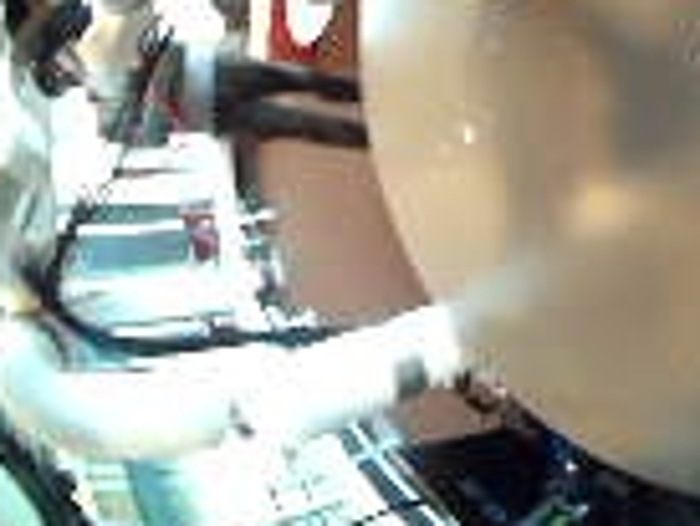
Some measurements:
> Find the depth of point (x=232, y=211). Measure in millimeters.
5259 mm, roughly.
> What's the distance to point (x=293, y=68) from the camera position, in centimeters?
Approximately 164.1 cm.
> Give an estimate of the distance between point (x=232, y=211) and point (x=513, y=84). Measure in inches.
Around 207.2 in.
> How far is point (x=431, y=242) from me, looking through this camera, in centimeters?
I'd say 46.3 cm.
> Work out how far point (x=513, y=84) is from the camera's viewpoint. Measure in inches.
It's 11.0 in away.
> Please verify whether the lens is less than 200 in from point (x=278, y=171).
yep
